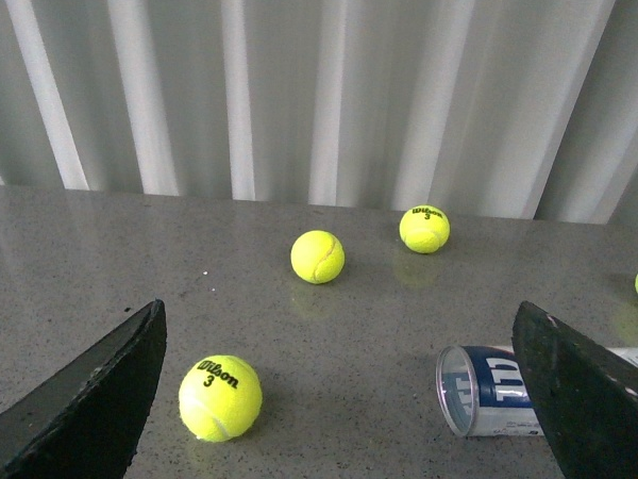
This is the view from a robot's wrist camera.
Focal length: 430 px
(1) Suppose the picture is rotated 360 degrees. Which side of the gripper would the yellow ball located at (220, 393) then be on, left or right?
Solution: left
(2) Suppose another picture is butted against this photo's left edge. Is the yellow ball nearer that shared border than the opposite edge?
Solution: yes
